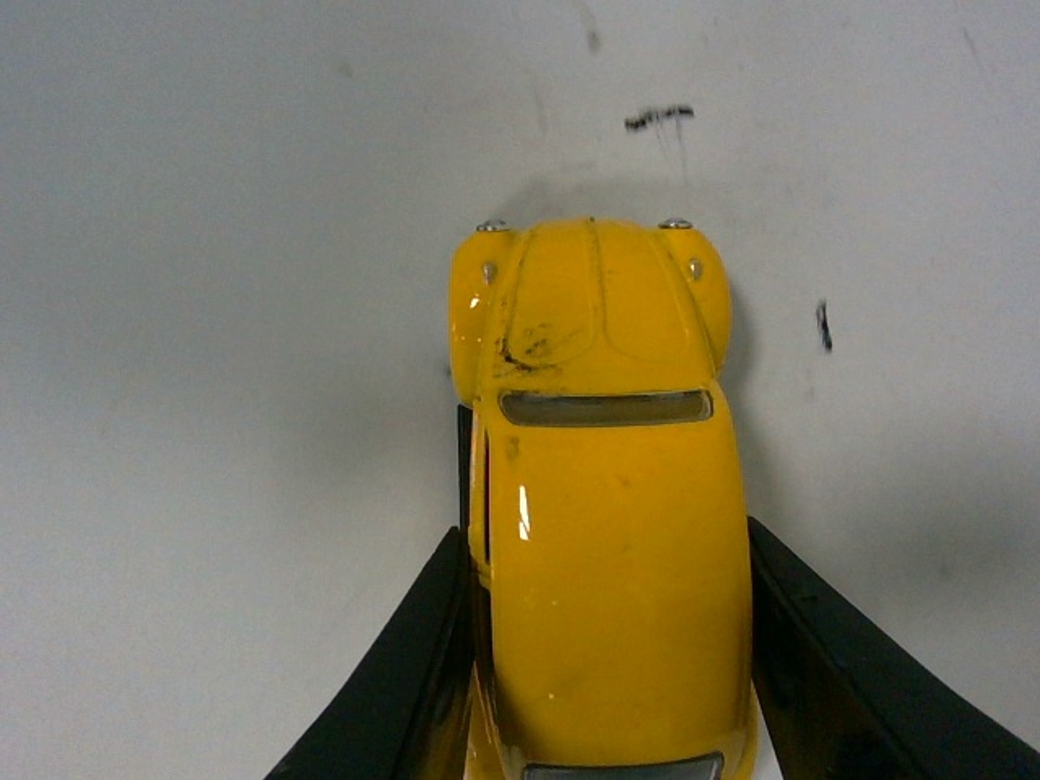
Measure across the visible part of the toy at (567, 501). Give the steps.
True span ≈ 3.6 cm
Edge pixels: (470, 505), (741, 495)
Span in the image = √((741 - 470)² + (505 - 495)²) = 271 px
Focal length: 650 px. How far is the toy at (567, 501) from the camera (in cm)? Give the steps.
Depth = focal length · true span / span in the image = 650 · 3.6 / 271 = 8.6 cm
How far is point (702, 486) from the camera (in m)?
0.083
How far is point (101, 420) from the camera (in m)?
0.117
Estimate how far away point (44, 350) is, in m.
0.119
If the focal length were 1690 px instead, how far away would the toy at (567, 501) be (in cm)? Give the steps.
Depth = focal length · true span / span in the image = 1690 · 3.6 / 271 = 22.5 cm
